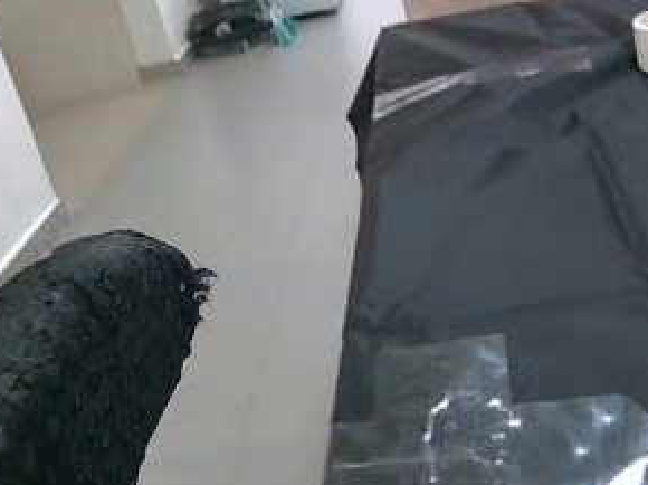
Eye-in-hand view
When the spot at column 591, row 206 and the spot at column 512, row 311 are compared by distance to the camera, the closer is the spot at column 512, row 311.
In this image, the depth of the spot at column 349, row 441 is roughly 35.7 cm.
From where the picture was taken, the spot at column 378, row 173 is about 58.8 cm away.
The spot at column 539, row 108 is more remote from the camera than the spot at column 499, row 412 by 26.9 cm.
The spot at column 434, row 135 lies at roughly 61.9 cm from the camera.
